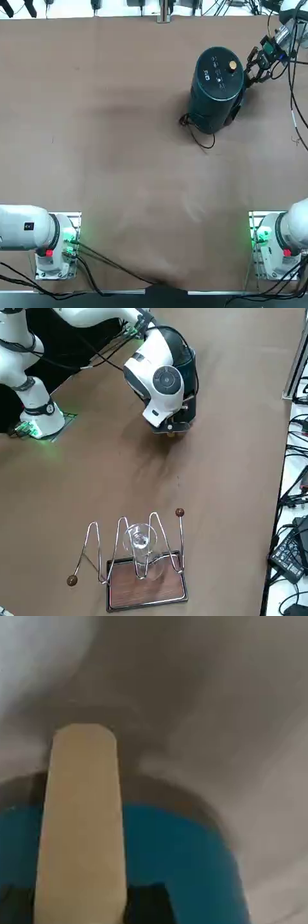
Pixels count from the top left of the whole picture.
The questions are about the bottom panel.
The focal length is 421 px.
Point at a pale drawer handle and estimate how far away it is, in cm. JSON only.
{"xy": [81, 854], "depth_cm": 13.9}
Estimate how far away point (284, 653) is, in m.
0.201
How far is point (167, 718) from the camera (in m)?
0.229
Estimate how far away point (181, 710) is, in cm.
22.5
